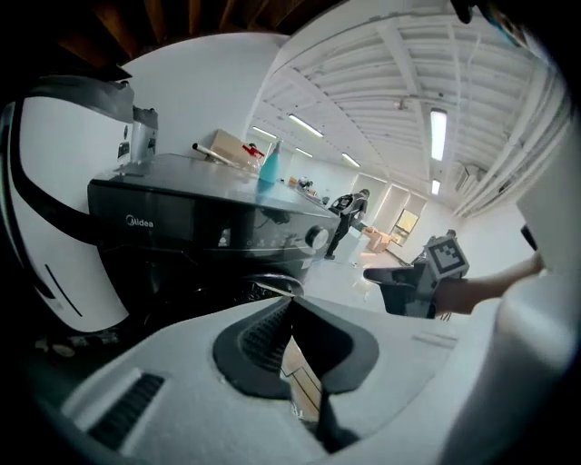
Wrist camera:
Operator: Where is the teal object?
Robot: The teal object is on top of the dark Midea appliance.
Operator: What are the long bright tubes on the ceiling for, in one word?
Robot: Lighting
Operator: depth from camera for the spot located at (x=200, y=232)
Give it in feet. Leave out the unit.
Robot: 0.7
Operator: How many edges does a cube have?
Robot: Twelve edges
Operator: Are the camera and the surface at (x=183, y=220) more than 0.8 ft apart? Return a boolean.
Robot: false
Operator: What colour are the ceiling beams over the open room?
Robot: White
